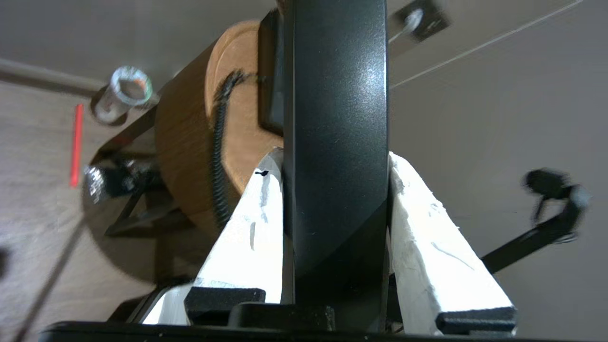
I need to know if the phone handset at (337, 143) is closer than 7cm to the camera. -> nope
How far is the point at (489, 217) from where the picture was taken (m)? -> roughly 0.902m
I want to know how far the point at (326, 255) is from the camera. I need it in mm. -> roughly 115mm
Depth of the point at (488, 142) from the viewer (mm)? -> roughly 924mm
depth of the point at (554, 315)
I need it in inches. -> roughly 30.8in
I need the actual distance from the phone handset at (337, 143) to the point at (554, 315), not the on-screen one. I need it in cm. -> roughly 97.6cm
